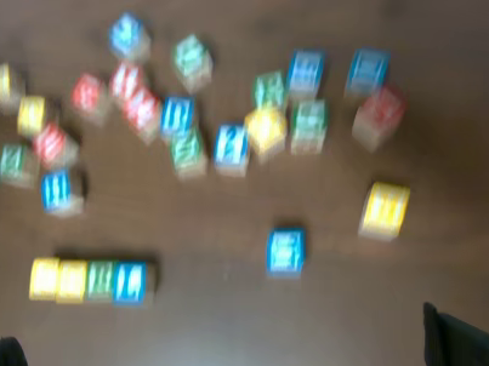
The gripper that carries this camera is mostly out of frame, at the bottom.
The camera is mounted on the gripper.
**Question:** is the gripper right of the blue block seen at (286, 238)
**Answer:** no

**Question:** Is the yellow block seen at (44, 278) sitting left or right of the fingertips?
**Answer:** The yellow block seen at (44, 278)? left.

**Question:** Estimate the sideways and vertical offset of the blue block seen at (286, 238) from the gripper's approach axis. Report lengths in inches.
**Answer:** The in-plane displacement from the gripper axis to the blue block seen at (286, 238) amounts to 2.5 in to the right and 3.5 in down.

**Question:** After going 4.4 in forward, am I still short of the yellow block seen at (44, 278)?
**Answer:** yes

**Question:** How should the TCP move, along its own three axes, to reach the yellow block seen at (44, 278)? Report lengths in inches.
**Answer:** Go 6.6 in to the left, 5.7 in down and 9.9 in forward.

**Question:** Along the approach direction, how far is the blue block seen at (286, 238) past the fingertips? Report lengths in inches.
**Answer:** 9.3 in along the approach axis.

